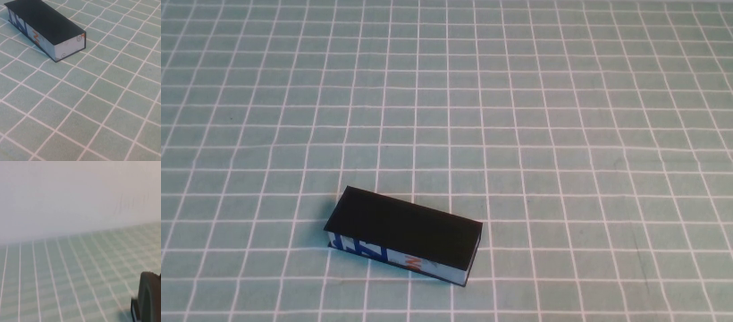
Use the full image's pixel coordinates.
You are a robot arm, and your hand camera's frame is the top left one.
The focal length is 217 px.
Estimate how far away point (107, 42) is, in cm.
44.3
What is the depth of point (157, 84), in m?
0.365
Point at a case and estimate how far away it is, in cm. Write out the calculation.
Pixel: (46, 27)
Opposite edges: (31, 40), (57, 11)
Apparent size = sqrt((57 - 31)**2 + (40 - 11)**2) = 39 px
Real size ~ 7.7 cm
Distance from the camera = focal length * real size / apparent size = 217 * 7.7 / 39 = 42.8 cm
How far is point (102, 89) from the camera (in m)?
0.351
